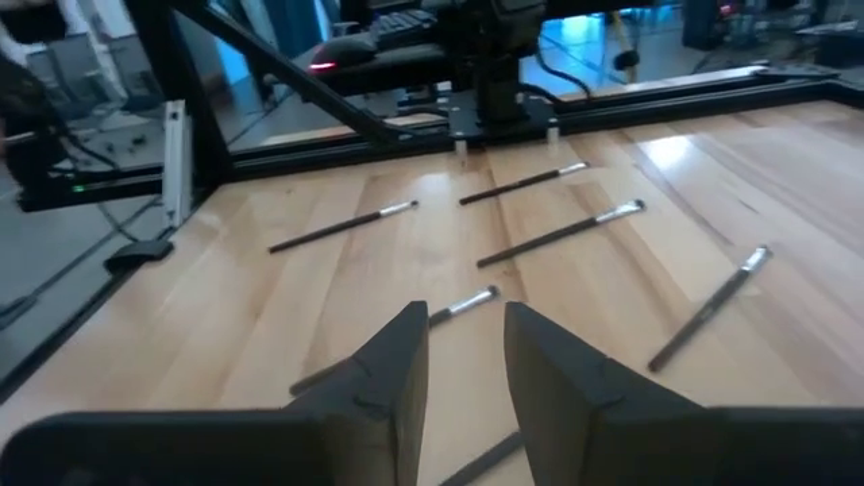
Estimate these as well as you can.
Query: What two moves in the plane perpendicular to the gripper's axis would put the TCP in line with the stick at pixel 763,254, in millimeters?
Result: Aligning the claw with the stick at pixel 763,254 in the gripper frame takes 206 millimeters right and 49 millimeters down.
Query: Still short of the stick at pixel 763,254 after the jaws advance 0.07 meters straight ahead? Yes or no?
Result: yes
